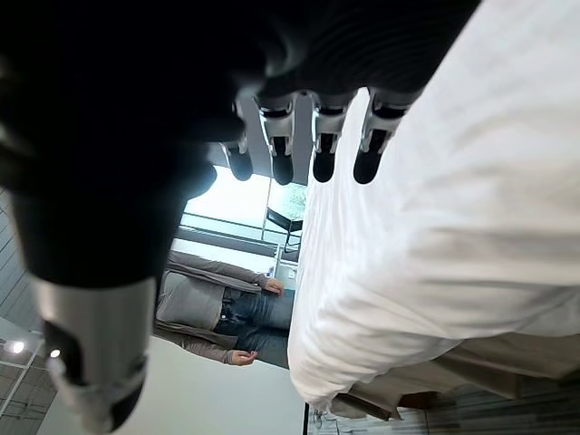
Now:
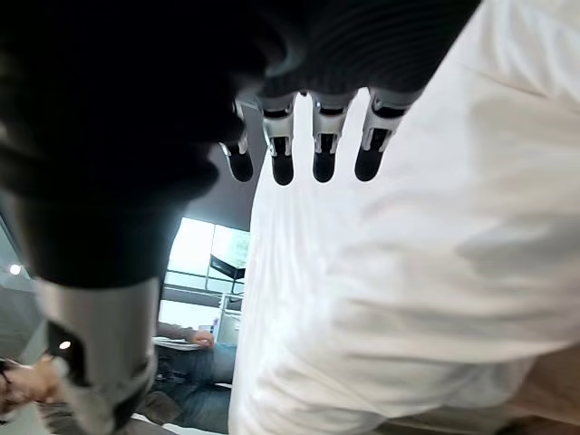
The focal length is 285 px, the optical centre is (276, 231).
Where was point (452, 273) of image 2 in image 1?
[557, 191]
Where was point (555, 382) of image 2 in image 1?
out of view
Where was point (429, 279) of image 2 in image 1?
[528, 200]
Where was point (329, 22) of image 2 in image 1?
on the gripper
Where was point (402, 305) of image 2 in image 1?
[493, 229]
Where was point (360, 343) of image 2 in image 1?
[438, 270]
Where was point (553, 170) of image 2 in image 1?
out of view
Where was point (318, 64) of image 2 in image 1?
on the gripper
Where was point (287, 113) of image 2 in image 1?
on the gripper
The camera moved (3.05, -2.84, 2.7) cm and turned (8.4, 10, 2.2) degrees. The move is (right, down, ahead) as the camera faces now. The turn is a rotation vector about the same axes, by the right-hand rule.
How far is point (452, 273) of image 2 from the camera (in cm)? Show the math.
In image 1: (557, 191)
Lens distortion: small
Without the rotation = (557, 191) rotated by (-8.4, -10, -2.2) degrees = (470, 227)
Disparity in y = 227 - 273 = -46 px
Pixels from centre = 227 - 231 = -4 px
Depth = (focal length * move down - pixels from centre * move ahead) / disparity = (285 * (-2.84) - (-4) * 2.7) / (-46) = (-809.4 - (-10.8)) / (-46) = -798.6 / (-46) = 17.4 cm
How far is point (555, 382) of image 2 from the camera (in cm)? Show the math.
In image 1: out of view, so can't triangulate
Estimated depth ≈ 25.1 cm
